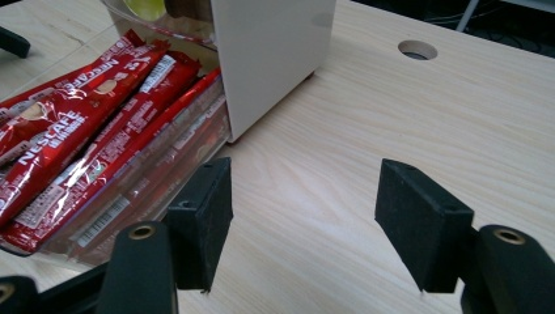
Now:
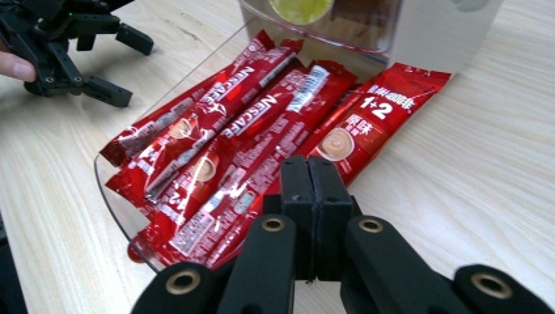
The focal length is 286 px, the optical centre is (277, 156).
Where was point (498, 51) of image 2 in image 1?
[347, 60]
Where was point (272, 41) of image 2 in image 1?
[143, 40]
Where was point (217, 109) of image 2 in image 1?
[77, 94]
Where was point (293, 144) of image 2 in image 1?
[144, 120]
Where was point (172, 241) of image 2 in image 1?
[16, 217]
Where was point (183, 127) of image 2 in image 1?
[38, 110]
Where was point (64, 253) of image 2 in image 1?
out of view
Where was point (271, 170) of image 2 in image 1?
[123, 143]
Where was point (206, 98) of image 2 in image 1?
[66, 85]
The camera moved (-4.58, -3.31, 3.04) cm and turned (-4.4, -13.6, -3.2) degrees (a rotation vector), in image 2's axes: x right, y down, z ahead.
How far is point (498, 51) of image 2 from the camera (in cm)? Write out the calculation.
Match in image 1: (347, 60)
Lens distortion: small
With the camera's turn undone = (347, 60) rotated by (4.4, 13.6, 3.2) degrees = (435, 31)
Shift in x = 435 - 498 = -63 px
Pixels from centre = 435 - 277 = 158 px
Depth = (focal length · move right - pixels from centre · move ahead) / shift = (286 · (-4.58) - 158 · 3.04) / (-63) = (-1309.88 - 480.32) / (-63) = -1790.2 / (-63) = 28.4 cm
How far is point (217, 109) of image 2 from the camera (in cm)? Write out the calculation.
Match in image 1: (77, 94)
Lens distortion: small
With the camera's turn undone = (77, 94) rotated by (4.4, 13.6, 3.2) degrees = (166, 71)
Shift in x = 166 - 217 = -51 px
Pixels from centre = 166 - 277 = -111 px
Depth = (focal length · move right - pixels from centre · move ahead) / shift = (286 · (-4.58) - (-111) · 3.04) / (-51) = (-1309.88 - (-337.44)) / (-51) = -972.44 / (-51) = 19.1 cm
